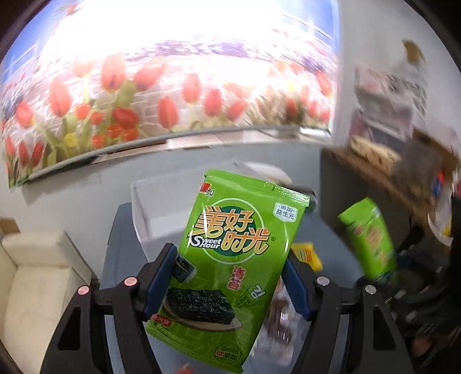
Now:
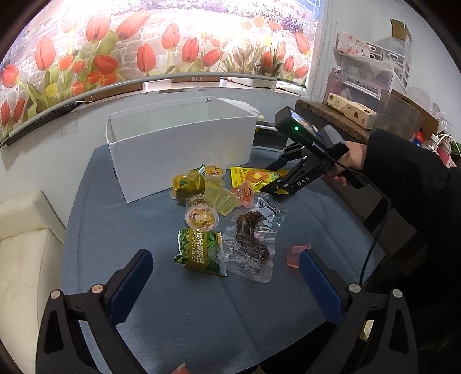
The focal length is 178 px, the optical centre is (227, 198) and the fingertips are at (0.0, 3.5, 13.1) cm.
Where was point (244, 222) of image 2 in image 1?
[272, 309]
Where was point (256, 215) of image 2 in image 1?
[283, 301]
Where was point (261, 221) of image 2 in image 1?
[287, 305]
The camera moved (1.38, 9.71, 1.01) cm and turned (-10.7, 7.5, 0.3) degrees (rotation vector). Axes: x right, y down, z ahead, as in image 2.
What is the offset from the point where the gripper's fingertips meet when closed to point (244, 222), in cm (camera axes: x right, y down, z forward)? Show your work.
Match in image 1: (272, 309)
Lens distortion: too large to triangulate
Estimated depth ≈ 27.1 cm
Right of the camera = (x - centre x) · depth / focal length = (244 - 227) · 27.1 / 178 = 2.6 cm
Down from the camera = (y - centre y) · depth / focal length = (222 - 198) · 27.1 / 178 = 3.7 cm
From the fingertips = (right, down, depth) - fingertips = (2.6, 3.7, 27.1) - (0.0, 3.5, 13.1) = (2.6, 0.2, 14.0) cm
Would the fingertips close on that exact spot? no
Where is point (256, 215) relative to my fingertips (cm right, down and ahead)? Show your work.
Match in image 1: (283, 301)
Lens distortion: too large to triangulate
Estimated depth ≈ 28.4 cm
Right of the camera ≈ 4.8 cm
Down from the camera ≈ 2.7 cm
From the fingertips = (right, down, depth) - fingertips = (4.8, 2.7, 28.4) - (0.0, 3.5, 13.1) = (4.8, -0.8, 15.3) cm
Would the fingertips close on that exact spot? no
